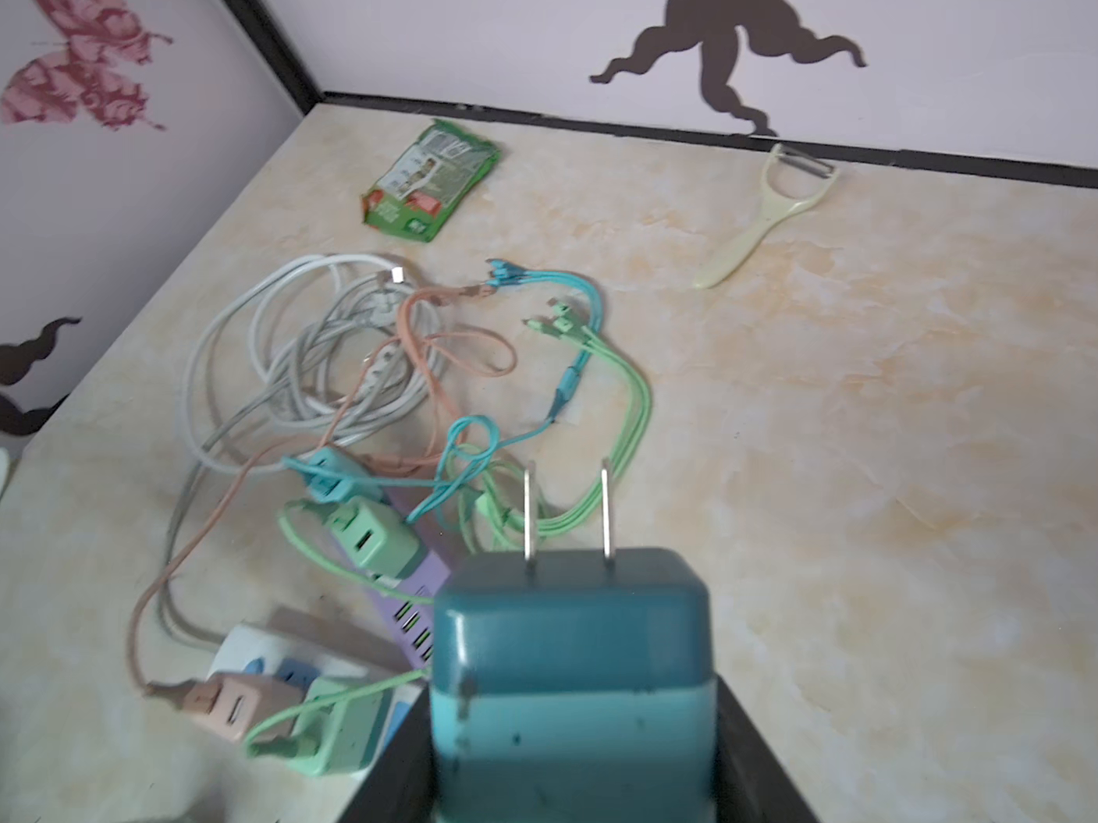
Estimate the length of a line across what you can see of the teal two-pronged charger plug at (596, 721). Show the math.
Physical span ≈ 4.0 cm
Opposite edges: (431, 721), (716, 721)
Span in pixels = 716 - 431 = 285 px
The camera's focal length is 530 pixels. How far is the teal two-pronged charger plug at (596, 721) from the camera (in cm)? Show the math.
Distance = focal length · physical span / span in pixels = 530 · 4.0 / 285 = 7.4 cm
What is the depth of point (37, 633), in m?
0.437
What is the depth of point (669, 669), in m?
0.072
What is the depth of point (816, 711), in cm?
28.0
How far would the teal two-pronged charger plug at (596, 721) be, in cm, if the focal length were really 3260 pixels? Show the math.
Distance = focal length · physical span / span in pixels = 3260 · 4.0 / 285 = 45.8 cm
